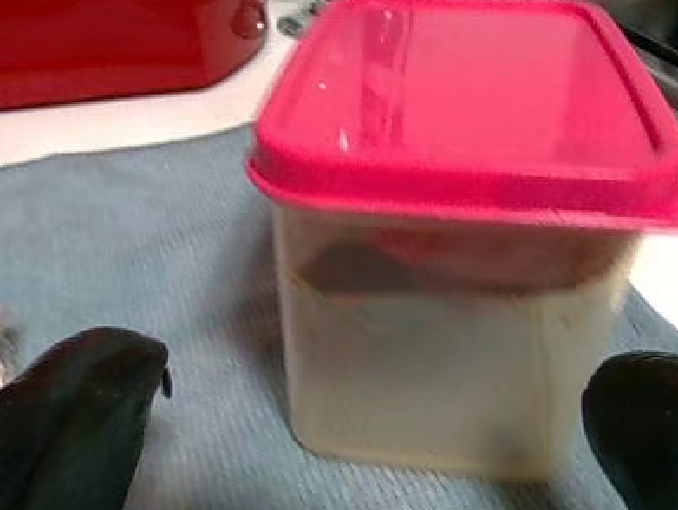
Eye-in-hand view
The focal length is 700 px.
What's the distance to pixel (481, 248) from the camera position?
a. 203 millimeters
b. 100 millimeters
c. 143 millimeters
b. 100 millimeters
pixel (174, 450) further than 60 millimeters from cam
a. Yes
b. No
a. Yes
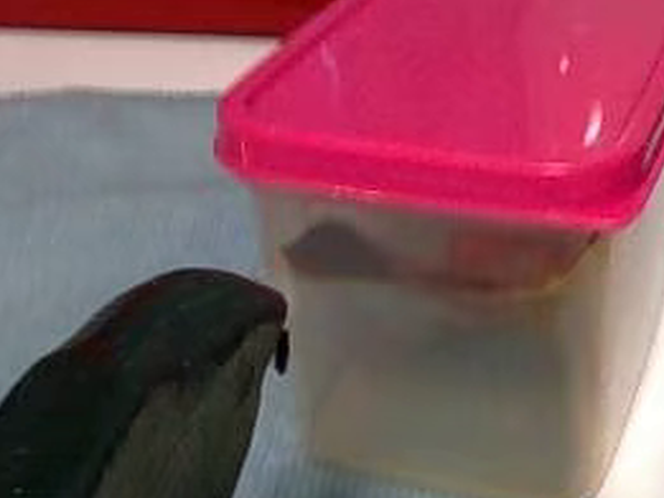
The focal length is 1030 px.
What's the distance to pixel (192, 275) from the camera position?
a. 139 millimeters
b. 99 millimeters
b. 99 millimeters
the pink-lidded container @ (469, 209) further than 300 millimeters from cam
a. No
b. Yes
a. No
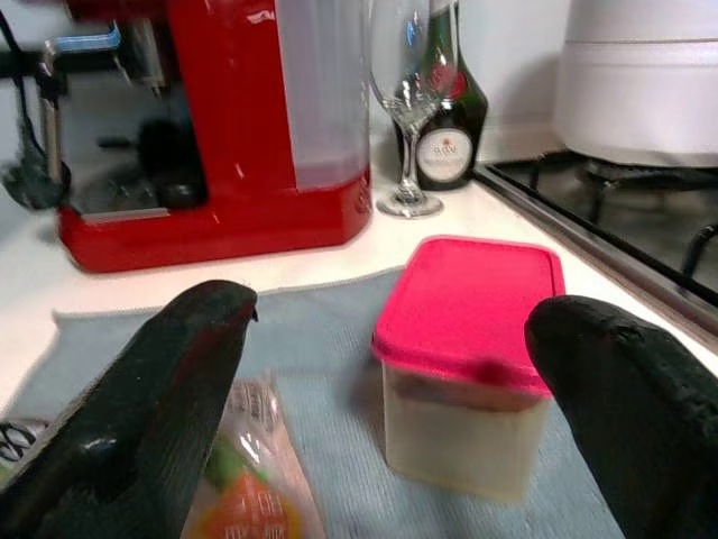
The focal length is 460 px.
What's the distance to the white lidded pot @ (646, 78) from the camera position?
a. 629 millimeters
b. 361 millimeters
b. 361 millimeters
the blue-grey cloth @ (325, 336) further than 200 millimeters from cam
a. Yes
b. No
a. Yes
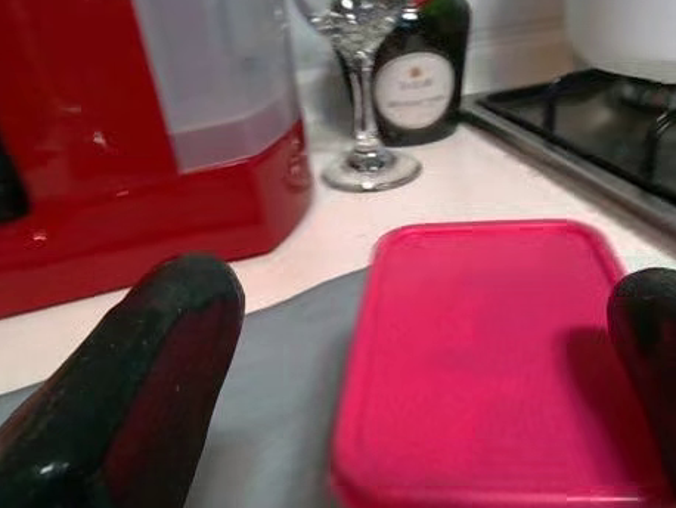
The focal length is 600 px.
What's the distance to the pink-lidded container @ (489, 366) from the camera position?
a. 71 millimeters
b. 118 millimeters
b. 118 millimeters
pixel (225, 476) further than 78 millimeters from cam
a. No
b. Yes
b. Yes
